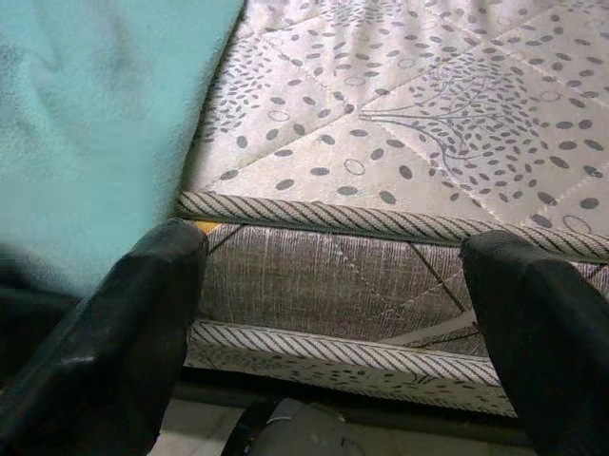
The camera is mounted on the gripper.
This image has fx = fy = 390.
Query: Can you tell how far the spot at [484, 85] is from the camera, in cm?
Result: Around 19.6 cm
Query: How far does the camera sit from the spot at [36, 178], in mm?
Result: Around 162 mm
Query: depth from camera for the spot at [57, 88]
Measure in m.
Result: Around 0.193 m
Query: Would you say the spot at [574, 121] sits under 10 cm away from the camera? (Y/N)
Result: N
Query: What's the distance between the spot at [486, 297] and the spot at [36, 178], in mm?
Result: Around 173 mm
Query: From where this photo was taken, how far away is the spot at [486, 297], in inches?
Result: Around 3.5 in
